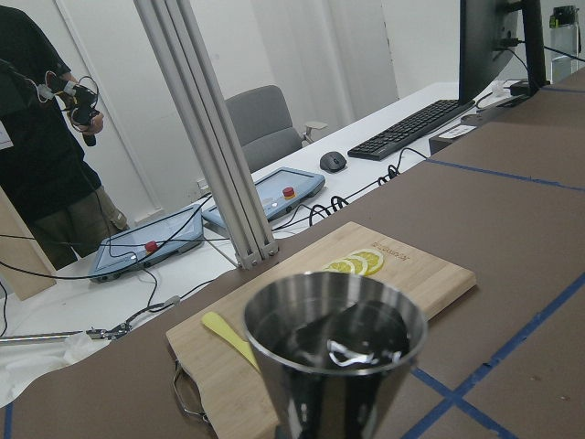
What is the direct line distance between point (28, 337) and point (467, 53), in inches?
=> 42.7
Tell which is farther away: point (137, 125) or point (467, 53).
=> point (137, 125)
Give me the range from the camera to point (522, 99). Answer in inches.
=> 45.1
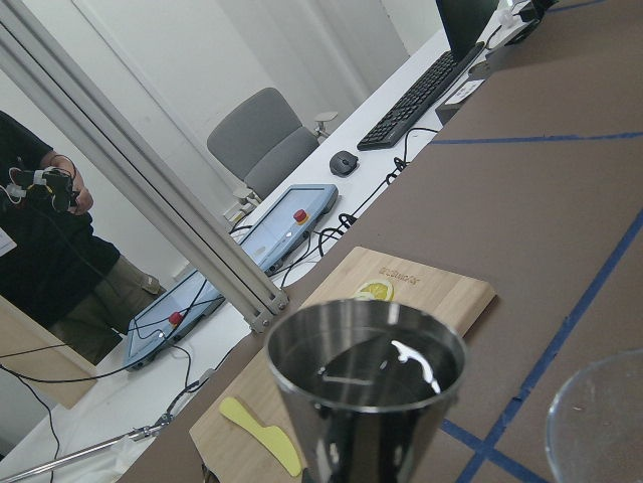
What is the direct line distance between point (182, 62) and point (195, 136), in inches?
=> 14.6
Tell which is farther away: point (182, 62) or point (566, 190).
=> point (182, 62)
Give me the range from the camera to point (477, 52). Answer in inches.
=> 50.0
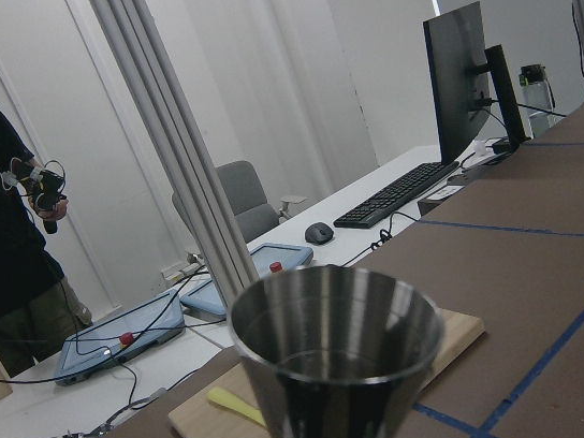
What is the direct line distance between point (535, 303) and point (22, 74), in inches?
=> 95.1
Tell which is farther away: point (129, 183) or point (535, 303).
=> point (129, 183)
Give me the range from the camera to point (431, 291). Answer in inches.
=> 28.4
